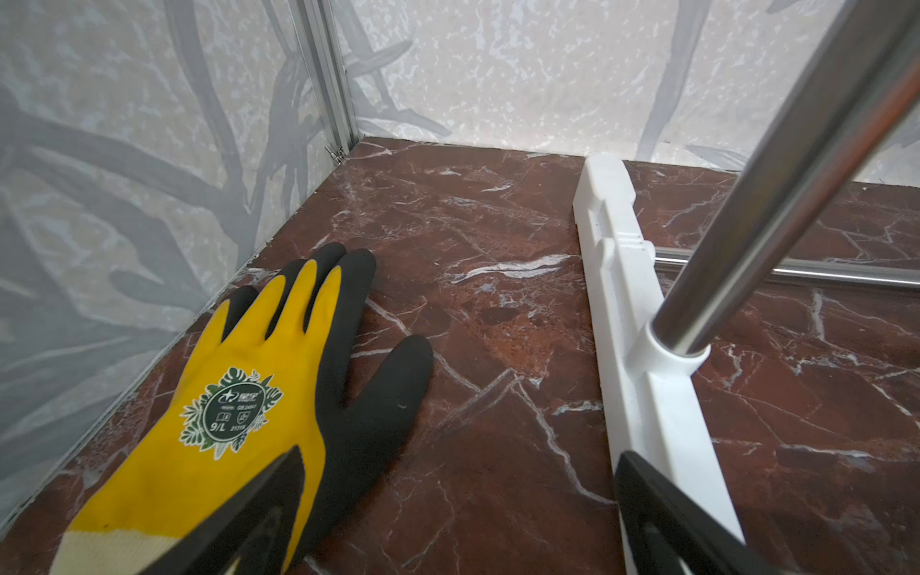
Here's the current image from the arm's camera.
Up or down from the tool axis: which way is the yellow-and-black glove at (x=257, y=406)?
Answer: You'd move down.
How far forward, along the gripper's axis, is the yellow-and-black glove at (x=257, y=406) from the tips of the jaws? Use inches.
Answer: It's 2.1in.
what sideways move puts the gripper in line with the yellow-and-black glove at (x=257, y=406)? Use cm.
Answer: That's 9.7cm to the left.
